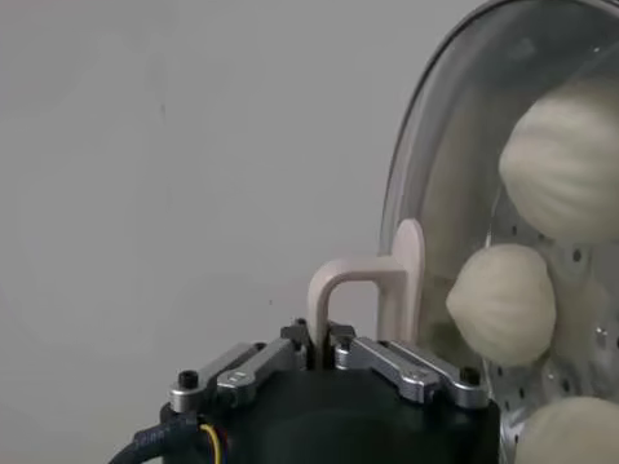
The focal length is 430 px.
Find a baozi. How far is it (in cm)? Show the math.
Position in the image: (589, 149)
Opposite edges: (567, 240), (604, 79)
Span in the image = sqrt((604 - 567)^2 + (240 - 79)^2) = 165 px
True span: about 7.5 cm
Distance = focal length * true span / span in the image = 430 * 7.5 / 165 = 19.5 cm
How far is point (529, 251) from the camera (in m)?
0.264
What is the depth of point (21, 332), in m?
0.523
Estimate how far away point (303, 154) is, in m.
0.508
